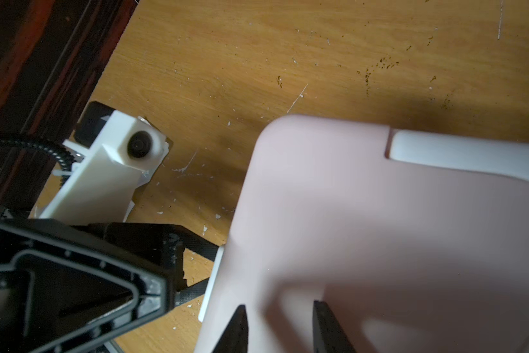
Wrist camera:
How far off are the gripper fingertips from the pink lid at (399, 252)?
Roughly 2.3 in.
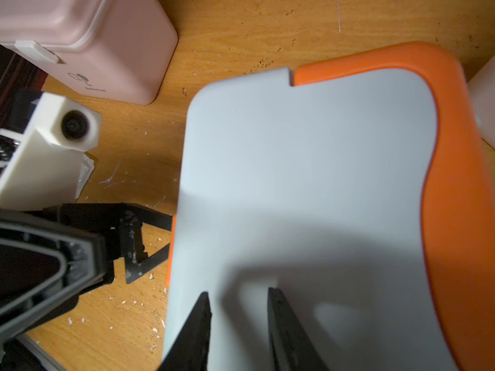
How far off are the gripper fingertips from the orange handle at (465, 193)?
Roughly 4.0 in.
